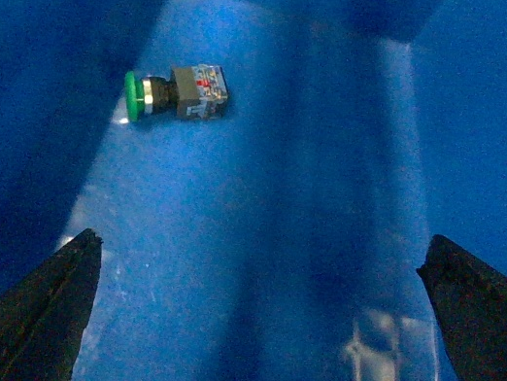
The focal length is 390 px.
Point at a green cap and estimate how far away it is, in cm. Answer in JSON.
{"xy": [135, 98], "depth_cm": 30.3}
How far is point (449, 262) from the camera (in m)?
0.089
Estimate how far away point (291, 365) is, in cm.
25.5
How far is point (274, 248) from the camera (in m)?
0.293
